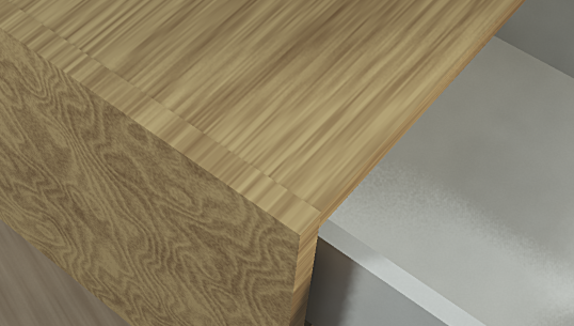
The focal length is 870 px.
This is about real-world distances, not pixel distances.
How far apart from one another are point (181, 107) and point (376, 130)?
69mm

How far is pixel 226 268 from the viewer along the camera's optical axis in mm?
337

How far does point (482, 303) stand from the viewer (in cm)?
37.5

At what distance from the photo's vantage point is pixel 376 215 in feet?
1.305

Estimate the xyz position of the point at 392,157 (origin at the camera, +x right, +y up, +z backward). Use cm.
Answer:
(5.0, 0.2, -41.7)

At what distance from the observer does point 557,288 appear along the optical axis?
0.381 meters

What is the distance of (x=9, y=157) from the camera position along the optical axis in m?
0.425

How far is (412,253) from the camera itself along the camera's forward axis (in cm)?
38.7

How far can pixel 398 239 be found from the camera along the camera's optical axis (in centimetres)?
39.1

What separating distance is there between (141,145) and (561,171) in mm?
209

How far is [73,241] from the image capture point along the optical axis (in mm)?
446

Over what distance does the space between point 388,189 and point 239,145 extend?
0.125m

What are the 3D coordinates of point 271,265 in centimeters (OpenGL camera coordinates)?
(-0.5, -3.6, -30.8)

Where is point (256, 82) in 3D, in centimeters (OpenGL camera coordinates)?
(-1.1, 2.9, -31.6)

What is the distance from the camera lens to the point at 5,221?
51.1 cm
